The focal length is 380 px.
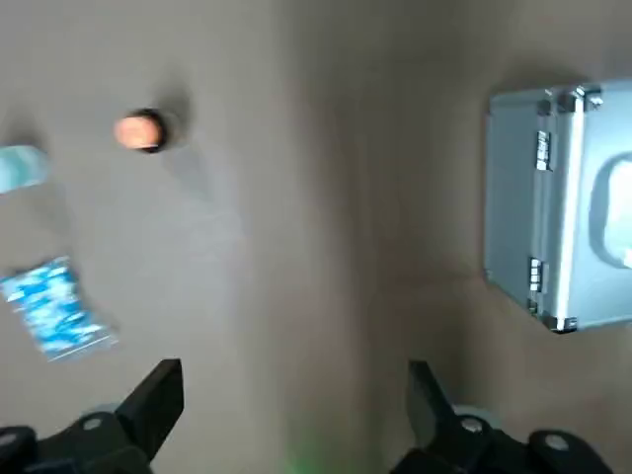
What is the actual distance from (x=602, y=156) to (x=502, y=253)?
16.5 centimetres

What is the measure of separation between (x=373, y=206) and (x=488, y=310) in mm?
237

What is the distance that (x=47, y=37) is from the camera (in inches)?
16.17

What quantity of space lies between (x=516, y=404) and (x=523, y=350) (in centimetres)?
10.1

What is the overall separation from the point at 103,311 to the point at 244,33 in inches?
15.53

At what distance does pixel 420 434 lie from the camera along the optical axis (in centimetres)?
12.0

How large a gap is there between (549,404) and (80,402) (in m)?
0.725

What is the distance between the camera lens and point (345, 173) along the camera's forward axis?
19.01 inches

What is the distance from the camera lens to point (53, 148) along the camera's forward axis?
44.5 centimetres

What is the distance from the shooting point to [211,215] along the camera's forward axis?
48.4 cm

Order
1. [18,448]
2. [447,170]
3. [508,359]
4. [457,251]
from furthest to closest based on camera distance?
[508,359] → [457,251] → [447,170] → [18,448]

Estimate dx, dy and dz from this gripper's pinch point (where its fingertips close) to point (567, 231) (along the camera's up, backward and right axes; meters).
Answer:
(0.061, -0.211, 0.249)

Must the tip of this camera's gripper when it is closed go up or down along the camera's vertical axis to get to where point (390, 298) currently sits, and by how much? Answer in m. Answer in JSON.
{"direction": "down", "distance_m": 0.029}

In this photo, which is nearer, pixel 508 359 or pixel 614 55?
pixel 614 55

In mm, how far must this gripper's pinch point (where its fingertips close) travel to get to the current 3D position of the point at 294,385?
444

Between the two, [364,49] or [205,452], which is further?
[205,452]

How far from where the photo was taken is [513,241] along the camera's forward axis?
450 millimetres

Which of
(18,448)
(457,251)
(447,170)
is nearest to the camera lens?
(18,448)

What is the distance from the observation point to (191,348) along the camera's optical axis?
1.757 ft

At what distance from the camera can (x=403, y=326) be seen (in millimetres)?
554

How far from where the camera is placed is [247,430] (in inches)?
23.03

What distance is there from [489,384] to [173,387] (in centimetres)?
59.0

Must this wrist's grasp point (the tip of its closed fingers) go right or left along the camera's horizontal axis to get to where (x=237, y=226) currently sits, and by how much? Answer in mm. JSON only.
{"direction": "left", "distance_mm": 94}

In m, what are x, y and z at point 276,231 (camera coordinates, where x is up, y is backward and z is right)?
(0.014, -0.497, -0.053)

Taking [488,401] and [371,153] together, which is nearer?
[371,153]

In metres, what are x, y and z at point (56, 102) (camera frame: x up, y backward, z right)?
(0.159, -0.430, -0.296)

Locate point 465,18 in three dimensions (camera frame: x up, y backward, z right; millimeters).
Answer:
(261, -442, 172)
